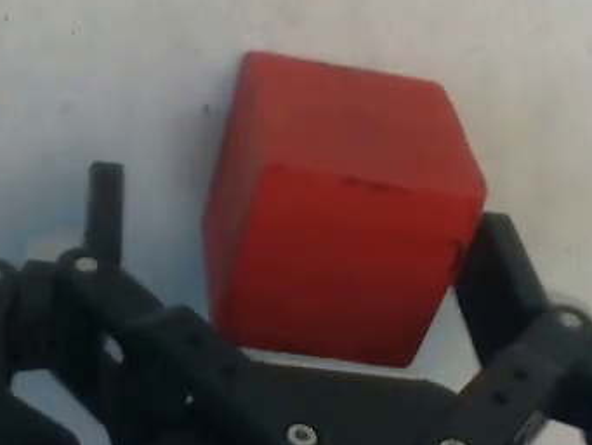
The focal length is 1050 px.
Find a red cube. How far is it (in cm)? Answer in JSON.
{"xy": [341, 200], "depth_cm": 21.0}
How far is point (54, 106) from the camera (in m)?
0.26
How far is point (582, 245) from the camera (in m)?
0.29
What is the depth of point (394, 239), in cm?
21.7
